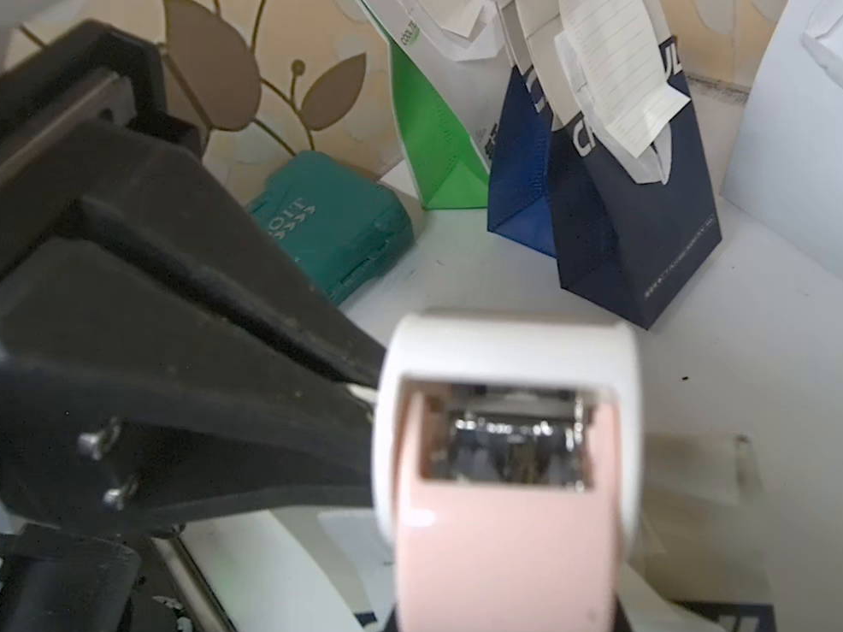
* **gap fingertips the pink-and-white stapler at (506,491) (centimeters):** 4
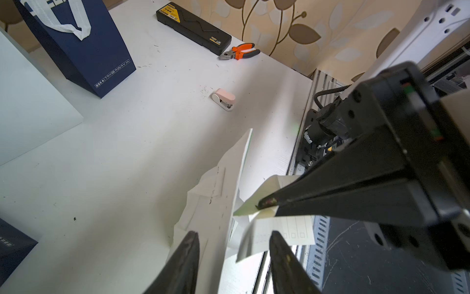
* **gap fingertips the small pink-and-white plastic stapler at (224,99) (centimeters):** 39
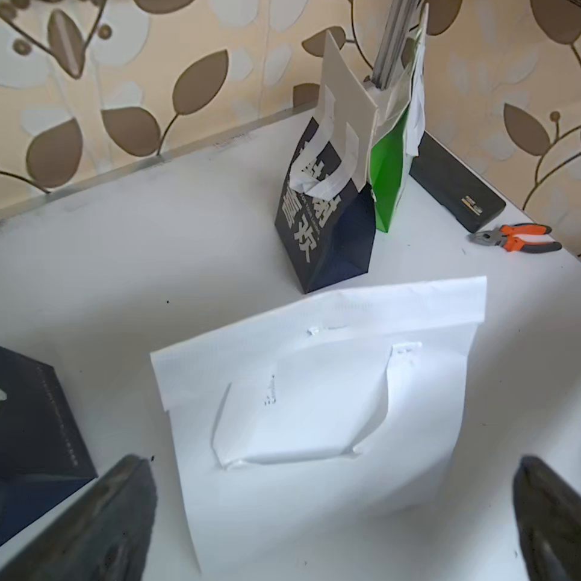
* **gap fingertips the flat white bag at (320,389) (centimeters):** 20
